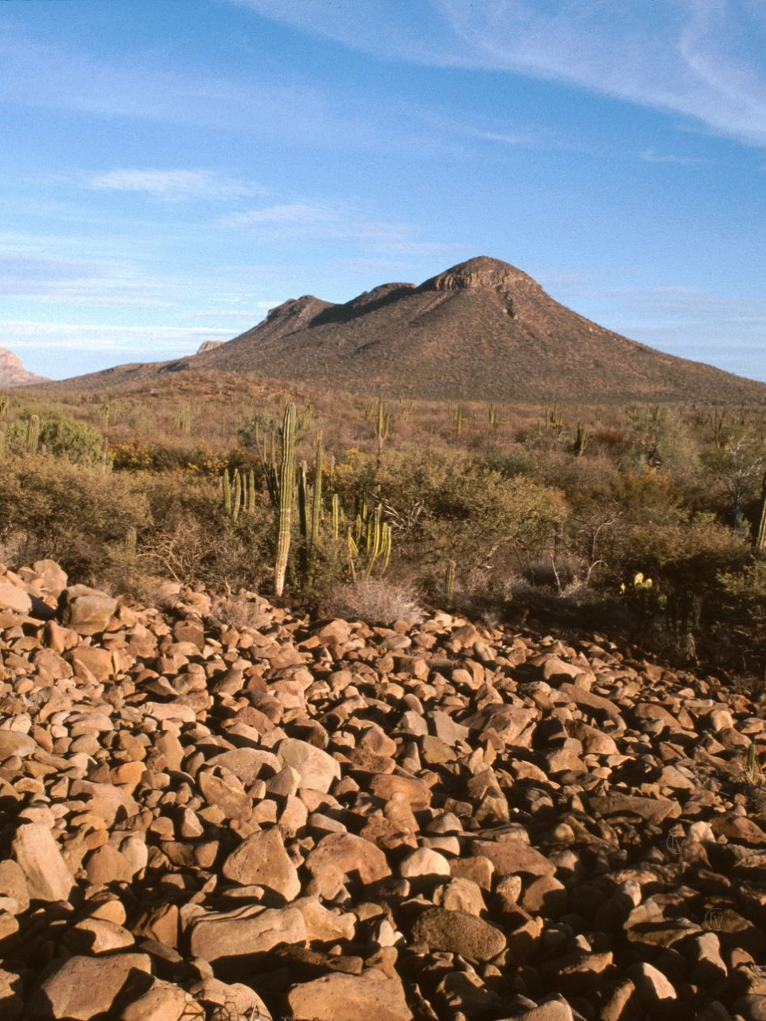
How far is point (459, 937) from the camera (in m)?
3.459
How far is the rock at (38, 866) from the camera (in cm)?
349.4
